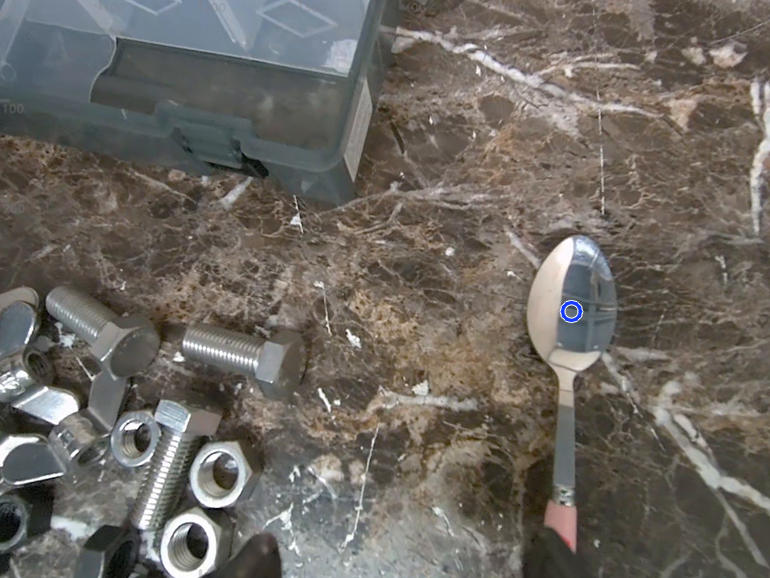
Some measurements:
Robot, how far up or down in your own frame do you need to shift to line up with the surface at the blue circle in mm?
Up: 6 millimetres.
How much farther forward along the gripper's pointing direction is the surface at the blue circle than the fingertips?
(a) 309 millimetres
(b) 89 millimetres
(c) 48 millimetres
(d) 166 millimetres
b
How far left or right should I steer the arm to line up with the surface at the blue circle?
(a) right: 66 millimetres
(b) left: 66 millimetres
a
